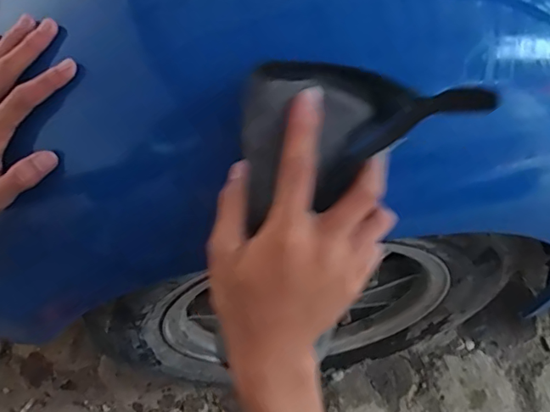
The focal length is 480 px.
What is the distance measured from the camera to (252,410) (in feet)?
1.027

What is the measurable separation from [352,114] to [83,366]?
2.765 feet

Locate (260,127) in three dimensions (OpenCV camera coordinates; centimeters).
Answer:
(-0.9, -4.8, 29.4)

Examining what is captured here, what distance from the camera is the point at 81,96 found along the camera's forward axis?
457mm

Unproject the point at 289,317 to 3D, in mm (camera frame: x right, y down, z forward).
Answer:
(9, 70, 301)

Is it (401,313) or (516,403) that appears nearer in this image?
(401,313)

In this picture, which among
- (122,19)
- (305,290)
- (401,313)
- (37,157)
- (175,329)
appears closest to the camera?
(305,290)

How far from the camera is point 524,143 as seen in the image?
1.588 feet

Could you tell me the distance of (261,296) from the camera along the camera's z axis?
0.299 meters

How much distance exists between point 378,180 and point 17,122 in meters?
0.270

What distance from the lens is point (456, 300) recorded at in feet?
2.394

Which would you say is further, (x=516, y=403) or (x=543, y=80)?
(x=516, y=403)

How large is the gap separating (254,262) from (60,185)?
257 millimetres

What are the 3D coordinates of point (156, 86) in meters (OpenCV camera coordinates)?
(-0.109, -0.111, 0.444)

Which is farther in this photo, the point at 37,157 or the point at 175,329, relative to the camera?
the point at 175,329

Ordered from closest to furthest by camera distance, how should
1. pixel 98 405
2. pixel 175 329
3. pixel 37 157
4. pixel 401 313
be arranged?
pixel 37 157 → pixel 175 329 → pixel 401 313 → pixel 98 405

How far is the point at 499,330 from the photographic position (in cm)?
100.1

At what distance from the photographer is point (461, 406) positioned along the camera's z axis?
914 millimetres

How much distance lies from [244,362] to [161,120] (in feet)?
0.784

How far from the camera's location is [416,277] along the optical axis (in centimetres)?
73.0

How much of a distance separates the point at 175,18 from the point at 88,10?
8.6cm

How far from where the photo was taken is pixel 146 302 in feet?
1.820
